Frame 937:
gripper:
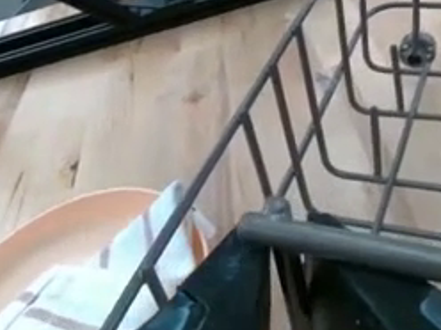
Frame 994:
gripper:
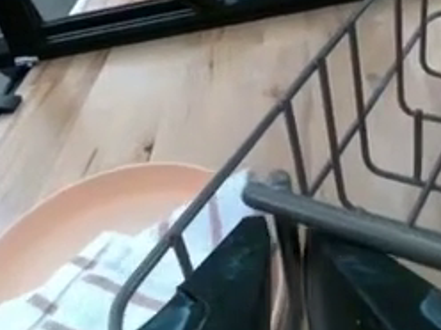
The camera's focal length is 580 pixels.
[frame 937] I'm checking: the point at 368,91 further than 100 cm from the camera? no
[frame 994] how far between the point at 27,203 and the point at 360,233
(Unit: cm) 40.9
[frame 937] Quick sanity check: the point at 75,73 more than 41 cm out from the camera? yes
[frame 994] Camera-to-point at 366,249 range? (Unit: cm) 8.8
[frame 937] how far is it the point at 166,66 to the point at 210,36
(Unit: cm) 6.2
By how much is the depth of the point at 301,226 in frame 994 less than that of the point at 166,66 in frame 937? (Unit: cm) 47.0
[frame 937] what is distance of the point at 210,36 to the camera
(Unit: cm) 59.6
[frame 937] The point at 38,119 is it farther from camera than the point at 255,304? yes
